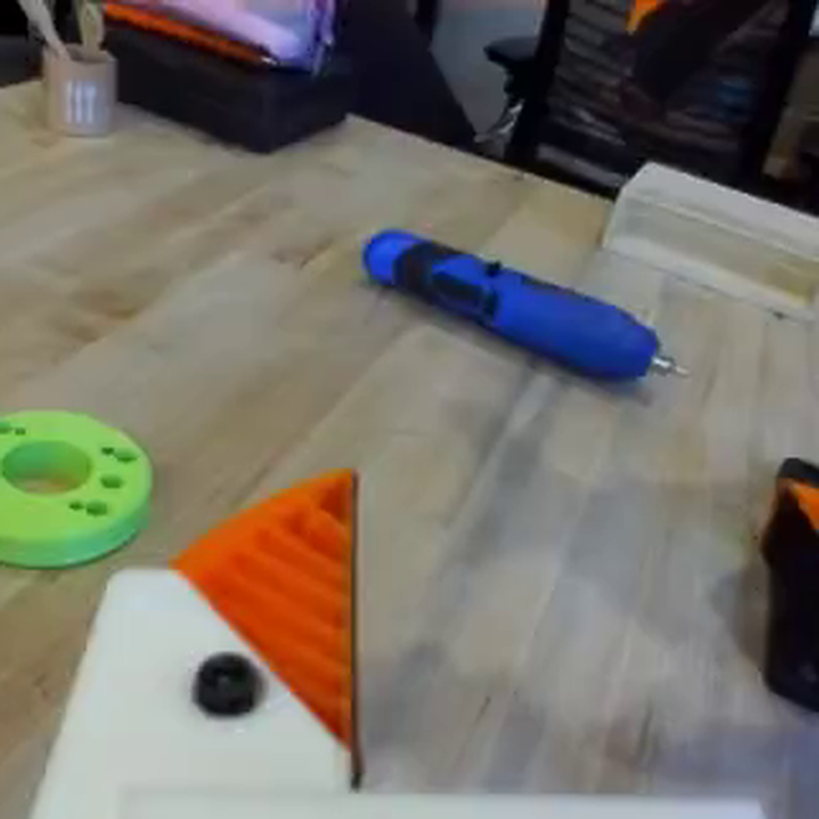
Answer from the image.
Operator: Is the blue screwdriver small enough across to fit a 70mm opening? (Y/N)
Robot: Y.
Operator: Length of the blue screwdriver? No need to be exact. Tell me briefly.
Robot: Roughly 229mm.
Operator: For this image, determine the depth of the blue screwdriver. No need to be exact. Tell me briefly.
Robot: Maybe 604mm.
